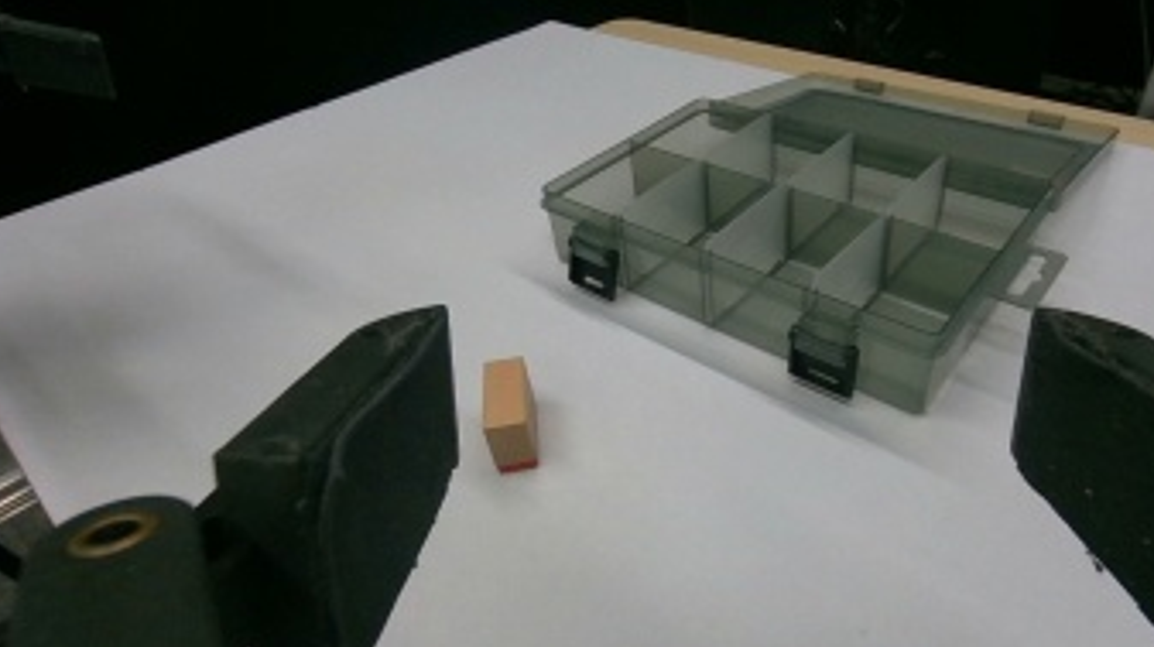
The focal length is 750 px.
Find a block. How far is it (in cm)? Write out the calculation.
Location: (508, 412)
Edge pixels: (510, 361), (510, 470)
Apparent span = 470 - 361 = 109 px
True span ≈ 3.9 cm
Depth = focal length · true span / apparent span = 750 · 3.9 / 109 = 26.8 cm
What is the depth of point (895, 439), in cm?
26.8
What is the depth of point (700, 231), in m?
0.381
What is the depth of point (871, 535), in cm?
23.7
